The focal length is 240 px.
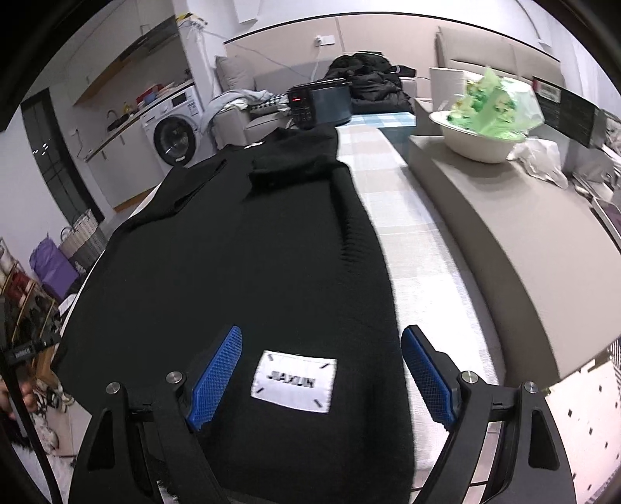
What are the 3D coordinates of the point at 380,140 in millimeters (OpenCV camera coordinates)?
(143, -298, 487)

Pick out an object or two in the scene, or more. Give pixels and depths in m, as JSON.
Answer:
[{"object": "white label", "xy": [294, 381], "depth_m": 0.158}, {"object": "grey counter", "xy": [504, 240], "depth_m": 0.149}]

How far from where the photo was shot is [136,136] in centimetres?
177.0

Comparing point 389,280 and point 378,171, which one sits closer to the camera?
point 389,280

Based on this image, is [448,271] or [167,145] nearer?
[448,271]

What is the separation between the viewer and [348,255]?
0.231 metres

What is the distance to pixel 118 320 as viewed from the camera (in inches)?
9.20

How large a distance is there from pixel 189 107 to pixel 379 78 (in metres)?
1.679

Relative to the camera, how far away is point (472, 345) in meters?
0.151

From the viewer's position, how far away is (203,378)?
0.238 feet

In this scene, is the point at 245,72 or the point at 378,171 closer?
the point at 378,171

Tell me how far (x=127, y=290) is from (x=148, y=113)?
8.114ft

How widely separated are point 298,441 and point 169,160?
264.4 centimetres

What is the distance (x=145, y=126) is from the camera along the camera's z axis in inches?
63.92

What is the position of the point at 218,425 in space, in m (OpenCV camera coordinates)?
(-0.077, 0.120, 0.140)

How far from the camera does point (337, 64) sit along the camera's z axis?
5.734 feet

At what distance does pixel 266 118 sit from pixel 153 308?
189.9 cm

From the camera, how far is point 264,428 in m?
0.137
